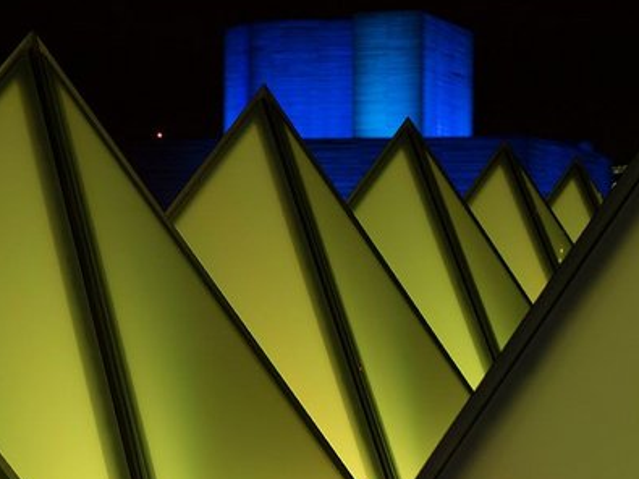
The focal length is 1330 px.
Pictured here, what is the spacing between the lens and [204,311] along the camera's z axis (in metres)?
4.84

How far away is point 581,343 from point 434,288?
6569 millimetres

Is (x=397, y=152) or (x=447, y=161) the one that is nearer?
(x=397, y=152)

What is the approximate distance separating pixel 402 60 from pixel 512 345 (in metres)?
23.3

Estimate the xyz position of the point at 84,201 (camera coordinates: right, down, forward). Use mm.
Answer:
(-812, -131, 4608)

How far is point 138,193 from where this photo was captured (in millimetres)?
4930

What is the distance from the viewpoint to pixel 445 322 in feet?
28.8

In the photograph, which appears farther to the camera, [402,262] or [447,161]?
[447,161]

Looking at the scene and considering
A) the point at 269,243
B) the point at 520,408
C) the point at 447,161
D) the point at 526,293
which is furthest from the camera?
the point at 447,161

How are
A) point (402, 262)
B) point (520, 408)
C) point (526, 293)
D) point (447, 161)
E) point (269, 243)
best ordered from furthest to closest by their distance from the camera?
point (447, 161)
point (526, 293)
point (402, 262)
point (269, 243)
point (520, 408)

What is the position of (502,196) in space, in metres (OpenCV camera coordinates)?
(1.76, -0.41, 12.85)

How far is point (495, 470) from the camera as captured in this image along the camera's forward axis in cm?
236

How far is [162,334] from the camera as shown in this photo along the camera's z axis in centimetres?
456

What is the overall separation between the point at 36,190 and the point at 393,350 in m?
2.71

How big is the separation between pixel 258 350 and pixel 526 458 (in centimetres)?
273

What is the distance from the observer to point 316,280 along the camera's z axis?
6459 millimetres

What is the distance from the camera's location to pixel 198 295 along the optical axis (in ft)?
16.0

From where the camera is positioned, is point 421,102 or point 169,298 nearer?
point 169,298

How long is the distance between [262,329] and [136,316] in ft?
5.84

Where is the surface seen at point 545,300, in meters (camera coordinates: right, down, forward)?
(0.40, 0.11, 2.36)

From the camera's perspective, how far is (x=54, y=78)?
191 inches

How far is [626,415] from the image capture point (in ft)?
7.60

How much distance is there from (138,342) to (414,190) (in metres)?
5.29
